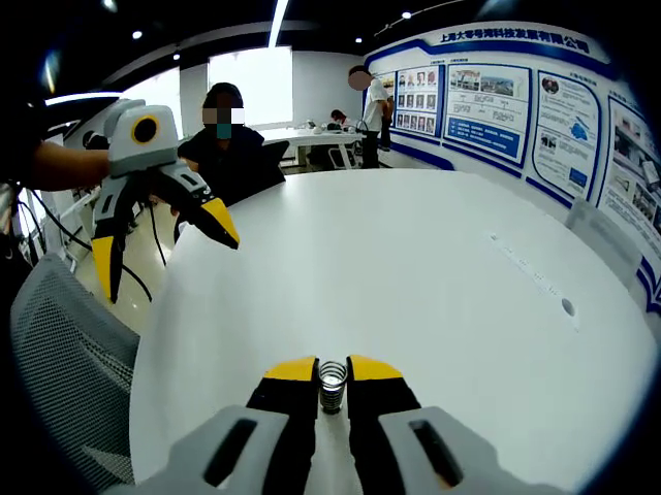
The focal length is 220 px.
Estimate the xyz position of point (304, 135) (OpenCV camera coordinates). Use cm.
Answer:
(-29.4, -116.8, 189.0)

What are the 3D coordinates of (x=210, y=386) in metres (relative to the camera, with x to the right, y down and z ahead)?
(-0.110, 0.116, 0.144)

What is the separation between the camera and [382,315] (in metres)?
0.218

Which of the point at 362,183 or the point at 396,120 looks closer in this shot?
the point at 362,183

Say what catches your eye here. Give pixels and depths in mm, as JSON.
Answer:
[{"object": "spring", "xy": [331, 386], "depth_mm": 103}]

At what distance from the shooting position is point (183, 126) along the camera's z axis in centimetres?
308.3

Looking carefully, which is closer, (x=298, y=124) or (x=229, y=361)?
(x=229, y=361)

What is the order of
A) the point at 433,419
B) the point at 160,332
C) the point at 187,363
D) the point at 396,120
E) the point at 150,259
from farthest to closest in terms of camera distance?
the point at 396,120 → the point at 150,259 → the point at 160,332 → the point at 187,363 → the point at 433,419

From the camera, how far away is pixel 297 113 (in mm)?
3742

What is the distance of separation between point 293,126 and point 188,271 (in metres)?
4.537

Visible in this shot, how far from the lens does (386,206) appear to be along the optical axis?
0.443 m

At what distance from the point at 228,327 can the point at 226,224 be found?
11.5 cm

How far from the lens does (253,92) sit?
3.200 m

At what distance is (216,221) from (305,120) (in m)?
4.661

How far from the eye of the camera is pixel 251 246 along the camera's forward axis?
1.049 ft

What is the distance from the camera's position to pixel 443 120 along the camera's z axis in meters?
2.123

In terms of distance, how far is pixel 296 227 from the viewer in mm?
367

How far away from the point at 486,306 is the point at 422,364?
4.91 inches
